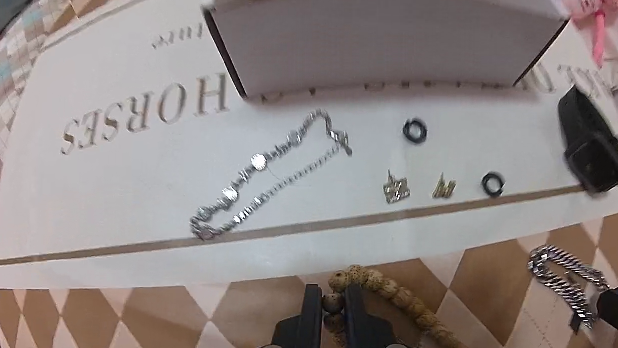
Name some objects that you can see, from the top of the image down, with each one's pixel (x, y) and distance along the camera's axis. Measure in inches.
- gold earring: [443, 190], 6.1 in
- silver chain bracelet: [573, 294], 5.6 in

